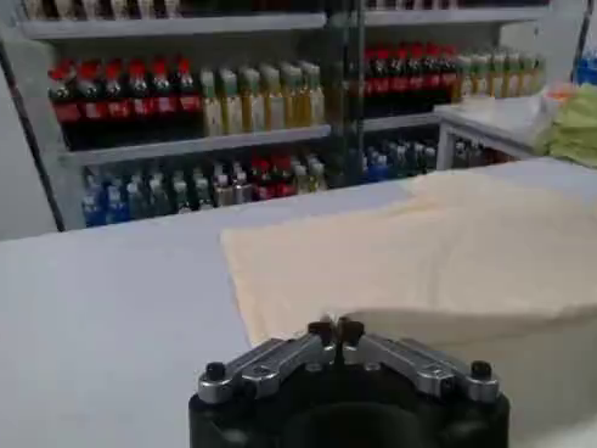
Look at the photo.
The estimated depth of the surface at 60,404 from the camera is 13.0 in.
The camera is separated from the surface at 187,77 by 51.0 in.
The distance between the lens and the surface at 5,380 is 14.1 in.
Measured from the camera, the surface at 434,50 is 61.0 in away.
